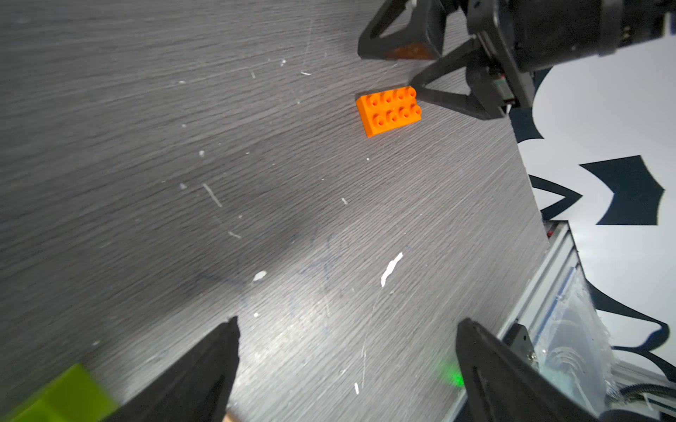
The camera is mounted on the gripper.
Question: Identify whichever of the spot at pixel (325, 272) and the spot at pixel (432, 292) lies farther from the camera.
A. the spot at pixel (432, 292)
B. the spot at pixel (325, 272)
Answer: A

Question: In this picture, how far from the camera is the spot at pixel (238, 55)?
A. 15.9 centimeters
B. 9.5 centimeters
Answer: A

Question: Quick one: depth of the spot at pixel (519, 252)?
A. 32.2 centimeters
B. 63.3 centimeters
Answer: A

